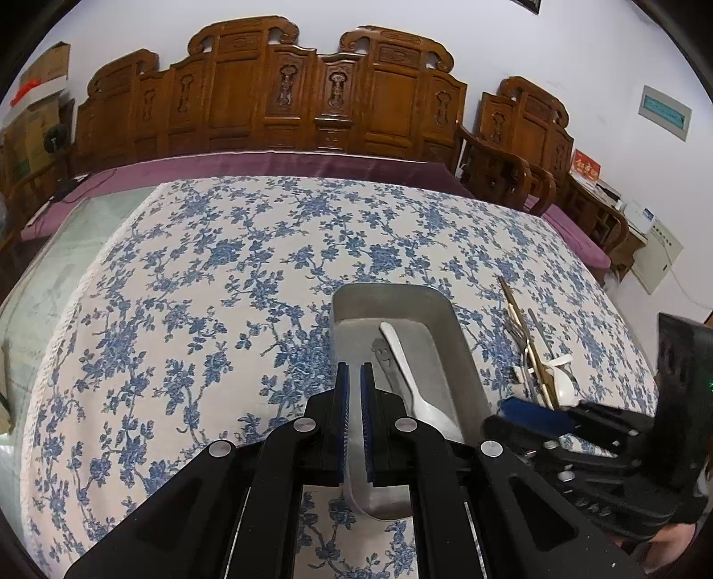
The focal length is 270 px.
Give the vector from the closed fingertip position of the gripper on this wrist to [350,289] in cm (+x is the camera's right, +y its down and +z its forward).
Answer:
(-0.6, -4.8, 13.7)

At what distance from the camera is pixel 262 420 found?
212mm

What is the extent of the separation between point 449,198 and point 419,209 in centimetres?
13.5

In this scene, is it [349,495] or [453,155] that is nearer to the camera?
[349,495]

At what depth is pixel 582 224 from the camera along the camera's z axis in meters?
1.098

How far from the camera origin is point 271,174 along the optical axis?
0.802 meters

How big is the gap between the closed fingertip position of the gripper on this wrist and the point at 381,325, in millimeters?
168

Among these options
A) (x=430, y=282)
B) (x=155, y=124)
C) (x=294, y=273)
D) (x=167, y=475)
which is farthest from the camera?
(x=155, y=124)

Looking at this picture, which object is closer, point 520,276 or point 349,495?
point 349,495

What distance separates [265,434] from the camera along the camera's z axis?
0.205 meters

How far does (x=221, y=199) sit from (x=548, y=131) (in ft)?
5.401

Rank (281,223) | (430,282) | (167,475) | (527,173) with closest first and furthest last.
(167,475), (430,282), (281,223), (527,173)

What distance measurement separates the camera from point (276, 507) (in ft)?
0.159

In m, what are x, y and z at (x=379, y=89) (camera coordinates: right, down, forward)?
(0.102, -0.930, 0.927)

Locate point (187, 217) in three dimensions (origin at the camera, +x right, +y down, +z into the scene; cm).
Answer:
(-29.7, -15.0, 40.0)

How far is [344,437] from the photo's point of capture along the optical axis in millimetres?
79

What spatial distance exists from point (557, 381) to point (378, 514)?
247mm

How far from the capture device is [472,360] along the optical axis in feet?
0.744

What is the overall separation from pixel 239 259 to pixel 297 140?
0.932 metres

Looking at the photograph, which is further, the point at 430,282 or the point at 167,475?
the point at 430,282

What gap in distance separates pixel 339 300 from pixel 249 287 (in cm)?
12.2

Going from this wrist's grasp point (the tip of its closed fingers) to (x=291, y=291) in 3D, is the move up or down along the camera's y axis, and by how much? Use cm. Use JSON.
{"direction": "up", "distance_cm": 4.9}

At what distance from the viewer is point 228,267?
332 mm

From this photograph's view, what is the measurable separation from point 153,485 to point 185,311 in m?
0.195

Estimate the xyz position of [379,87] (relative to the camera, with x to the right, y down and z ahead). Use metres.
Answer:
(0.104, -0.941, 0.921)

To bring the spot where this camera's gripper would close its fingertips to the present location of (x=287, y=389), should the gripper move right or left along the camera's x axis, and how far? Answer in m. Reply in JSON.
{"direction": "left", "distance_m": 0.063}

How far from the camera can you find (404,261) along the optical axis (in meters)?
0.394
